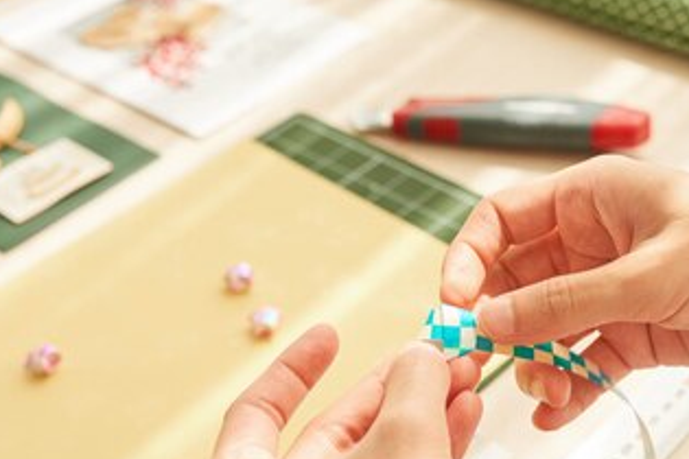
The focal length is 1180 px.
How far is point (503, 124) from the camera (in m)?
0.872
